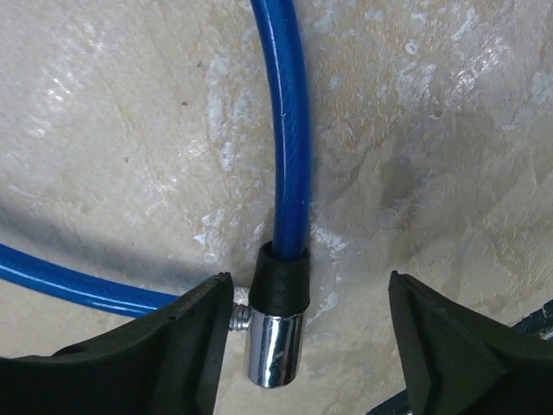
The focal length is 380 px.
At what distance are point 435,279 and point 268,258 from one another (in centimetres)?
7.6

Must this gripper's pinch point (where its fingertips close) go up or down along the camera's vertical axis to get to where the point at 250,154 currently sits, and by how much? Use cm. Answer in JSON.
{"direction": "up", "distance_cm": 4.8}

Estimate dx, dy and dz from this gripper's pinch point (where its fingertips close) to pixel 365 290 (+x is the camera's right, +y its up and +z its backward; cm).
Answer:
(2.6, -0.9, -1.6)

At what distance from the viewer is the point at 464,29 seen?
0.376ft

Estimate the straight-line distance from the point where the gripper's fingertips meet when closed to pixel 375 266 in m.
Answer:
0.030

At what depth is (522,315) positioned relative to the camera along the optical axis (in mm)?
162

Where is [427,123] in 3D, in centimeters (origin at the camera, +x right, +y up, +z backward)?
(5.4, 3.0, -12.9)

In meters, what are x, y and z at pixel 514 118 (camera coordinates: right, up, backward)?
(0.084, 0.032, -0.125)

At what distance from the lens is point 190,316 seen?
0.100 meters

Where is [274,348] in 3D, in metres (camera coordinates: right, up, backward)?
(-0.001, -0.056, -0.148)

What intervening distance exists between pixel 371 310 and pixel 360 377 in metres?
0.045

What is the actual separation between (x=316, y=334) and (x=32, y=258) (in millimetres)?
123

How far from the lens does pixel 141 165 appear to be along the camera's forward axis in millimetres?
147

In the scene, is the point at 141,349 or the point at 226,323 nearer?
the point at 141,349

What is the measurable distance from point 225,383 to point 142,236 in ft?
0.303

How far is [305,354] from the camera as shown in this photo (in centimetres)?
18.4

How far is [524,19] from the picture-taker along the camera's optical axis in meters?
0.111

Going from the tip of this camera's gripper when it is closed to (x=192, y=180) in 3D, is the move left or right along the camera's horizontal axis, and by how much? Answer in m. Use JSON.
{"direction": "left", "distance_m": 0.046}

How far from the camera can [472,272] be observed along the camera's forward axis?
154mm

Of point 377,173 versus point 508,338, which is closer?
point 508,338

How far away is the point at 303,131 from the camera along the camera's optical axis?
0.407 ft

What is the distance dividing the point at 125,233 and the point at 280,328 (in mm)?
75

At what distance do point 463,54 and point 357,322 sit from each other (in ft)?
0.395

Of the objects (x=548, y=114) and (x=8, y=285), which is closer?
(x=548, y=114)

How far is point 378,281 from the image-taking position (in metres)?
0.161

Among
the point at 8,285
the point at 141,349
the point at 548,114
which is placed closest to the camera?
the point at 141,349

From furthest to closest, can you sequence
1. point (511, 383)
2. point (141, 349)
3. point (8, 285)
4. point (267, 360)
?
point (8, 285) > point (267, 360) > point (141, 349) > point (511, 383)
